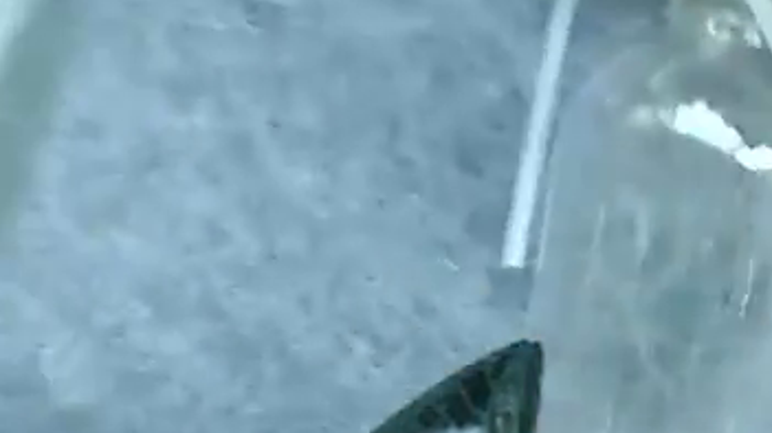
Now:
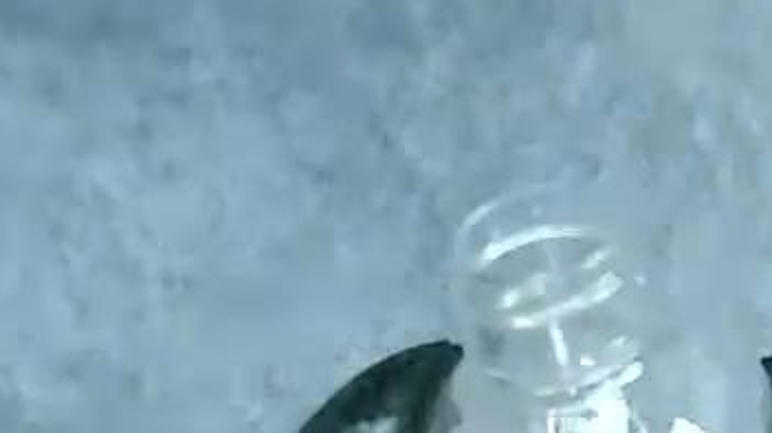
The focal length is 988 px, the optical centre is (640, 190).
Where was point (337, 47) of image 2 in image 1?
out of view
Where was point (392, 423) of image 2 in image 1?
on the gripper
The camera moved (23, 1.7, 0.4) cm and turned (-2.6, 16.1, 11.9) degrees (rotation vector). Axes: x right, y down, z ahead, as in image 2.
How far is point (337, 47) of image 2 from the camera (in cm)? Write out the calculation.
Same point in image 1: out of view, so can't triangulate
Depth by eye ≈ 18.2 cm
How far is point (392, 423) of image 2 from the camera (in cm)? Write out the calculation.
Same point in image 1: it moves with the camera, so can't triangulate
Depth by eye ≈ 10.3 cm
